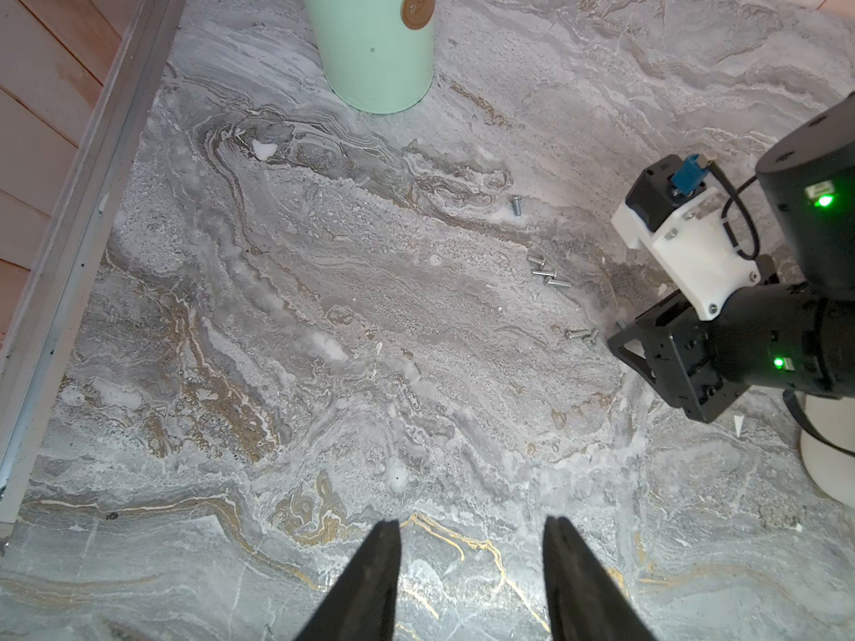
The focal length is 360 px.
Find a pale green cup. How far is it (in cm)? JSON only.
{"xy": [375, 36], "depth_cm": 27.3}
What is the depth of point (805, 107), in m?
0.400
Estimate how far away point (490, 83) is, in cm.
36.1
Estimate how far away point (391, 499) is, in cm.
27.8
